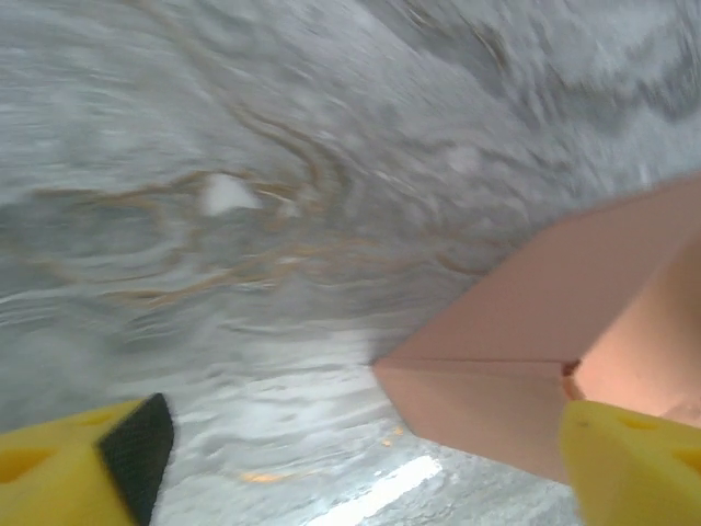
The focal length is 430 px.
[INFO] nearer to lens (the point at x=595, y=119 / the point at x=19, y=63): The point at x=19, y=63.
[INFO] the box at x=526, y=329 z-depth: 13.8cm.
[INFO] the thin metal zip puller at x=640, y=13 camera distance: No thin metal zip puller in this image.
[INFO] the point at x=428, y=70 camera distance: 24.2cm.
